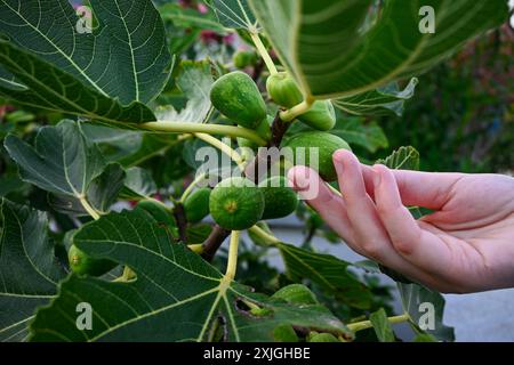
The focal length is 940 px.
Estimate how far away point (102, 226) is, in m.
0.463
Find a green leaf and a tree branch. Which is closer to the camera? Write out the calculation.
Green leaf: at (163, 293), depth ≈ 46.3 cm
Tree branch: at (250, 173), depth ≈ 51.3 cm
Depths: 46.3 < 51.3
Closer: green leaf
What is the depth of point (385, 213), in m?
0.474
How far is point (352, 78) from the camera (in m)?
0.422
